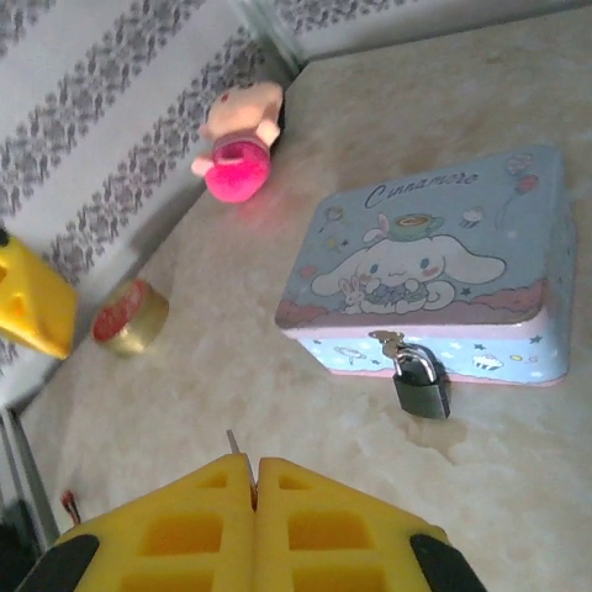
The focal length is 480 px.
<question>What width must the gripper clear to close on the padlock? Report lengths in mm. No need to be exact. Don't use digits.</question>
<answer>Thirty millimetres.</answer>
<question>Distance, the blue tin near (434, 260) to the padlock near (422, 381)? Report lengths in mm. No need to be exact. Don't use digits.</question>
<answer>Seventy-six millimetres.</answer>
